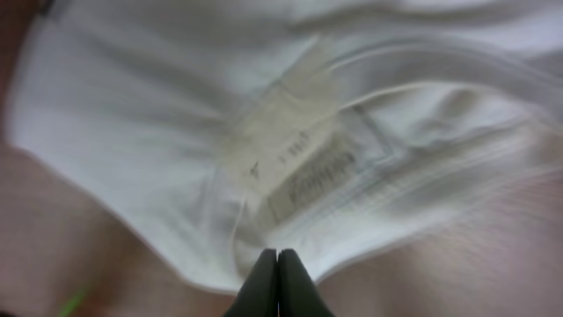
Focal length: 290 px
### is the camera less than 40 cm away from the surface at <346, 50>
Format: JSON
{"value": true}

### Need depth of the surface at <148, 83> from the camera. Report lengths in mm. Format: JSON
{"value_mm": 175}

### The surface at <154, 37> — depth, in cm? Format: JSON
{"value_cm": 16.2}

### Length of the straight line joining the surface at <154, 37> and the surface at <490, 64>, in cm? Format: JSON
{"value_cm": 17.8}

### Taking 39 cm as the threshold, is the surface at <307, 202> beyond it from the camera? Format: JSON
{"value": false}

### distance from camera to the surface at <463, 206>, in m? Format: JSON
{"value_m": 0.176}

